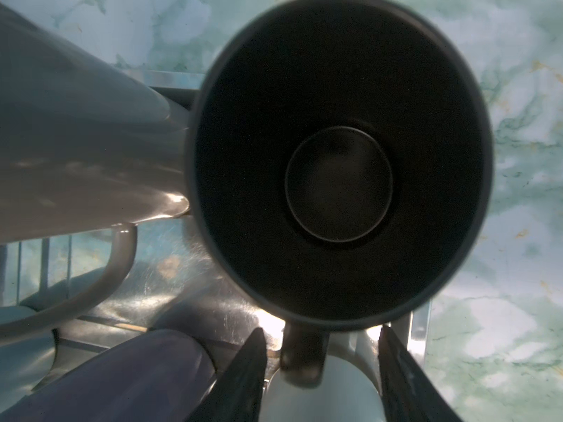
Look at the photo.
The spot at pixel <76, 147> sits 93 millimetres from the camera.
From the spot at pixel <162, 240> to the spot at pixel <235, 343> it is 88 millimetres.
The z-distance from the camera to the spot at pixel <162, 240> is 191 millimetres.
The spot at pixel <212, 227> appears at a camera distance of 73 millimetres.
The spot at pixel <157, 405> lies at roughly 138 millimetres from the camera.
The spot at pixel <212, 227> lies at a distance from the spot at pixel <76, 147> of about 58 millimetres.
